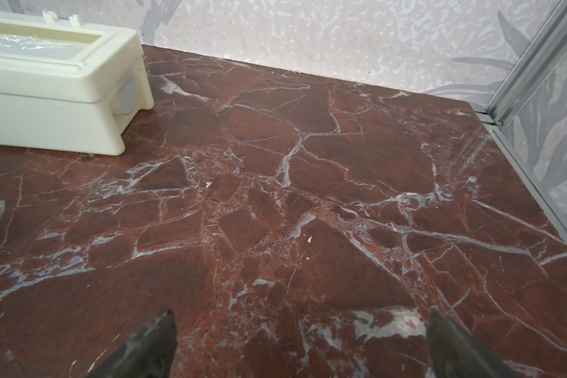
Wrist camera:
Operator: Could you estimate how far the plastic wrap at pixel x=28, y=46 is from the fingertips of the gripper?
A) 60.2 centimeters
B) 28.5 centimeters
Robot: B
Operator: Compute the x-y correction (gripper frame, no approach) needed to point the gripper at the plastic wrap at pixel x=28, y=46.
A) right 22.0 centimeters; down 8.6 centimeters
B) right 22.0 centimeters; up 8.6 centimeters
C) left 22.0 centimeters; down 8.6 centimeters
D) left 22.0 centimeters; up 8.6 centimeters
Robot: D
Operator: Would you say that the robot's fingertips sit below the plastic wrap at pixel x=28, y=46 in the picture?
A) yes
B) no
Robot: A
